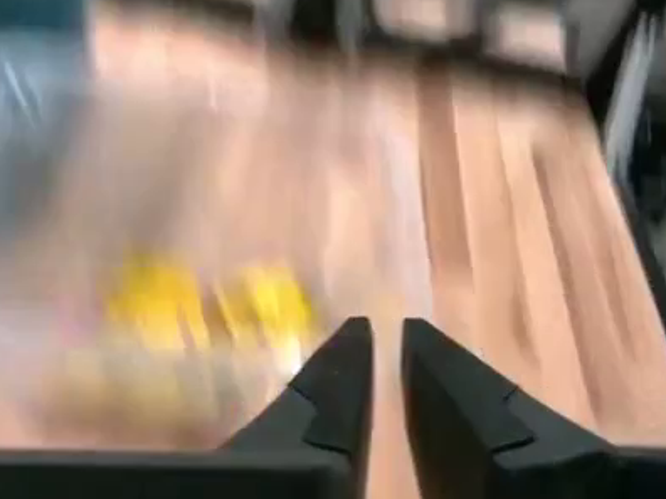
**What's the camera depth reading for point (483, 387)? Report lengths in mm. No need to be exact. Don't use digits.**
Seventy-five millimetres.

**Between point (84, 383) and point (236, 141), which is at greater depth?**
Point (236, 141).

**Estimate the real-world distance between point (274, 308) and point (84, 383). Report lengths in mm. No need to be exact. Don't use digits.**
One hundred thirty-eight millimetres.

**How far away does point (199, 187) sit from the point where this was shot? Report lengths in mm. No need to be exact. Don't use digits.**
Four hundred ninety-three millimetres.

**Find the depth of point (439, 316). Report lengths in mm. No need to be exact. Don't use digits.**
Four hundred fifty-five millimetres.

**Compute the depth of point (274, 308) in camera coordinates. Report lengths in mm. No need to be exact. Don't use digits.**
Four hundred nine millimetres.

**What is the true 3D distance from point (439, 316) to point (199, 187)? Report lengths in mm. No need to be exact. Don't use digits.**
Two hundred forty-one millimetres.

